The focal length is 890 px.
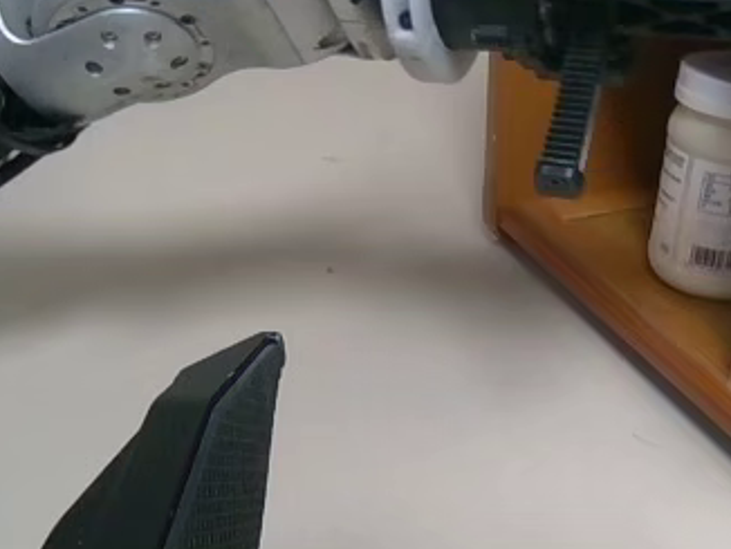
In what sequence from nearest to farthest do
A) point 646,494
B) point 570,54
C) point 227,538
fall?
point 227,538 → point 570,54 → point 646,494

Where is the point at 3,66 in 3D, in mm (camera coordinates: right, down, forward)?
(-105, -61, 273)

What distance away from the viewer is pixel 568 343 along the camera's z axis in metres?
0.357

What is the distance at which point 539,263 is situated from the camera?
1.361ft

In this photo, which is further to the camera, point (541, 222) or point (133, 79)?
point (541, 222)

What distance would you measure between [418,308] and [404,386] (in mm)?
57

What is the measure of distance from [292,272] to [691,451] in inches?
7.82

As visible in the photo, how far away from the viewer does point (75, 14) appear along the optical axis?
0.256 m

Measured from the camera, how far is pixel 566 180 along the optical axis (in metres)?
0.206

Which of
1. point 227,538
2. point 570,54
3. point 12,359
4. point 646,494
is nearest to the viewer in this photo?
point 227,538

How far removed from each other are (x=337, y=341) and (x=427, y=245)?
9.0cm

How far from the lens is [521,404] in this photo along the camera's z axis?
1.066ft

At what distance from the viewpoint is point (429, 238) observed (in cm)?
44.1

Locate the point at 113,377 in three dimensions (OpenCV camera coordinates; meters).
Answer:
(-0.095, 0.039, 0.347)

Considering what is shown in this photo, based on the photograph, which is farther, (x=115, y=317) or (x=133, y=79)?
(x=115, y=317)

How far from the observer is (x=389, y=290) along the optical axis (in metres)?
0.399

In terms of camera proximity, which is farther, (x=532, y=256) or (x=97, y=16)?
(x=532, y=256)

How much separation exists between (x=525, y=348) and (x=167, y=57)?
0.585ft

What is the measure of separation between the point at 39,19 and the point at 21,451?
0.463 feet

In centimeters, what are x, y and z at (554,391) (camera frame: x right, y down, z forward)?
(7.2, 4.4, 33.0)

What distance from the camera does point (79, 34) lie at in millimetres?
259

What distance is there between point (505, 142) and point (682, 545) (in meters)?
0.199

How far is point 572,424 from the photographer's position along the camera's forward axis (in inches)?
12.28
